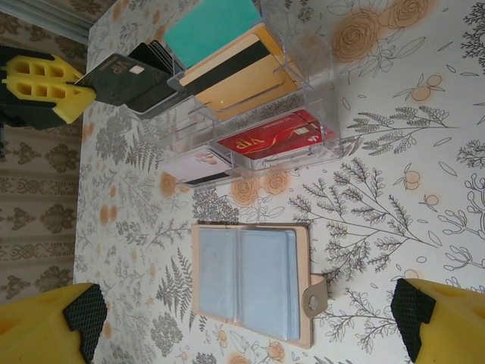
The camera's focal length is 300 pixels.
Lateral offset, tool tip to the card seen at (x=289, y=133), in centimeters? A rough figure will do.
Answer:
Right by 4 cm
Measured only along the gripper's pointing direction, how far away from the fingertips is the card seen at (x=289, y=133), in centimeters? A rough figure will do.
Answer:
Approx. 17 cm
